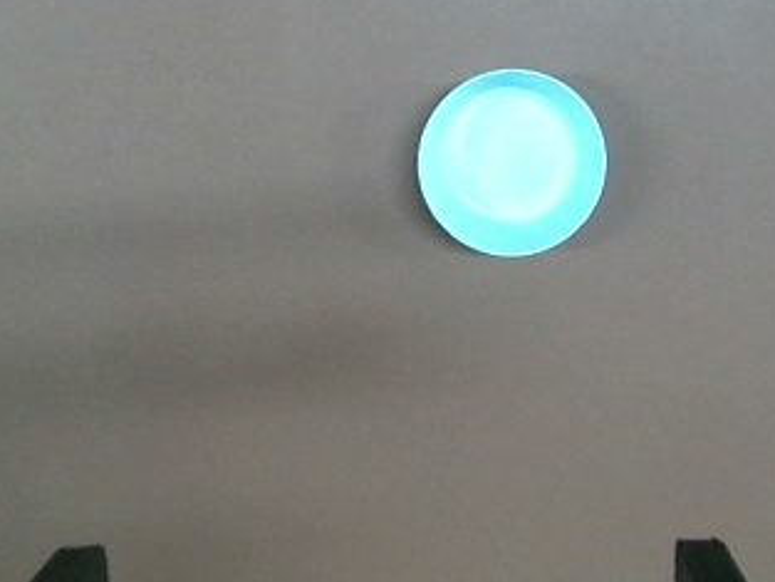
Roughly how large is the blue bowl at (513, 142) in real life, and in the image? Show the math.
True size: about 12.1 cm
Edges: (512, 70), (512, 256)
Size in the image = 256 - 70 = 186 px
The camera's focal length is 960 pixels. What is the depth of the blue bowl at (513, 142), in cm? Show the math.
Depth = focal length * true size / size in the image = 960 * 12.1 / 186 = 62.5 cm
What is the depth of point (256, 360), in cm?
67.9
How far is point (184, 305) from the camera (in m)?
0.67
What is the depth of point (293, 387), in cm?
68.2
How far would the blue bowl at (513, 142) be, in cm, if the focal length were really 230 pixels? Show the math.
Depth = focal length * true size / size in the image = 230 * 12.1 / 186 = 15.0 cm
